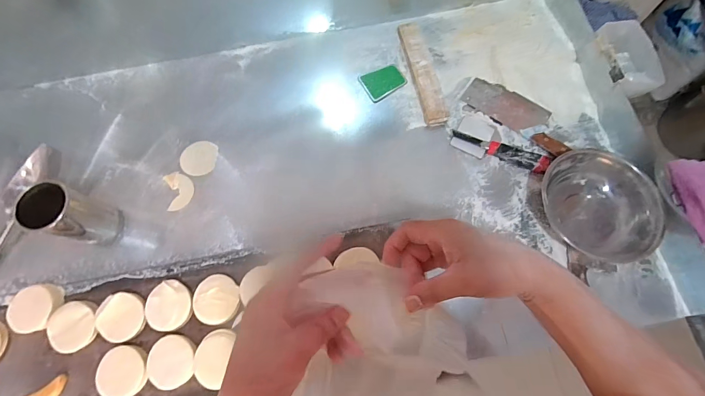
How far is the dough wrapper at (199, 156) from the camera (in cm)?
78.4
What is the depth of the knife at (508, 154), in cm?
75.4
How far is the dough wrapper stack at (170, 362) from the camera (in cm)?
62.6
